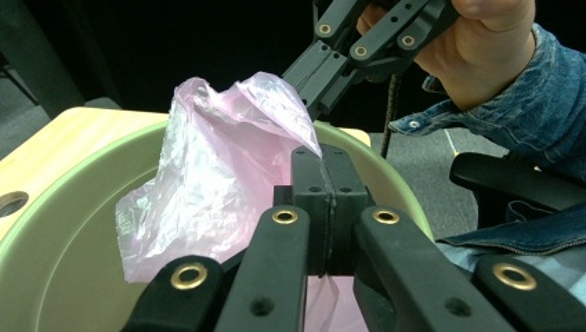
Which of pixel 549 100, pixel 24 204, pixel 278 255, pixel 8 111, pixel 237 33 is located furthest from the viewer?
pixel 8 111

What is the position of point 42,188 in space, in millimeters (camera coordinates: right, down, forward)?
(-370, 33, 439)

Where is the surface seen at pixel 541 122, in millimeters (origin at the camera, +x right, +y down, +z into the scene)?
(217, -38, 260)

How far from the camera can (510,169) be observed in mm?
479

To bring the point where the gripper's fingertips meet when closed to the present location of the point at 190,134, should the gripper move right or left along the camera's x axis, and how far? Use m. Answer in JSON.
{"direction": "left", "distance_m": 0.054}

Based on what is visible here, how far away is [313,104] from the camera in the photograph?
13.3 cm

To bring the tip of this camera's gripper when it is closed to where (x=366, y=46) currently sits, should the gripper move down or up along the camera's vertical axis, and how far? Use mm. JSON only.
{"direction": "up", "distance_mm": 58}

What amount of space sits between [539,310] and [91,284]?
0.220 meters

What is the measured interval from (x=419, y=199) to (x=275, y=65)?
79.3 centimetres

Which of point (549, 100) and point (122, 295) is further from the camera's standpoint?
point (549, 100)

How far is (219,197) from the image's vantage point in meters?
0.130

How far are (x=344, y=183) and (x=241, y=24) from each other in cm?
106.5

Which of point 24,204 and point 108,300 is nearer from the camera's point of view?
point 108,300

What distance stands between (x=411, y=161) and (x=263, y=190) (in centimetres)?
140.7

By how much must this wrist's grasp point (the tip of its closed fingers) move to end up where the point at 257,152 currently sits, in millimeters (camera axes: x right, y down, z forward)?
(-26, -8, 24)

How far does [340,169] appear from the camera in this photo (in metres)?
0.097

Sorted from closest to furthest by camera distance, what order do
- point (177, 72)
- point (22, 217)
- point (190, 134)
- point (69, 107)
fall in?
point (190, 134) → point (22, 217) → point (177, 72) → point (69, 107)

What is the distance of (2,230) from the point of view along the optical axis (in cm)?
38.5

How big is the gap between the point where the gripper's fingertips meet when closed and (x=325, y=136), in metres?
0.112

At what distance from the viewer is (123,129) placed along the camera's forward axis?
54.9 cm

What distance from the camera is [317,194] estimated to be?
8.2 cm

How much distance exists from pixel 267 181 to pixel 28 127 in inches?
81.81

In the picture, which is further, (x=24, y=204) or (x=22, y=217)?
(x=24, y=204)

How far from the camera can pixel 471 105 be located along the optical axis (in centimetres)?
24.7

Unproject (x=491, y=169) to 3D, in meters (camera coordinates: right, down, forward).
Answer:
(0.322, 0.005, 0.484)

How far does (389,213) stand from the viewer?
0.075m

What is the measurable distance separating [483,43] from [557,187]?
40.6cm
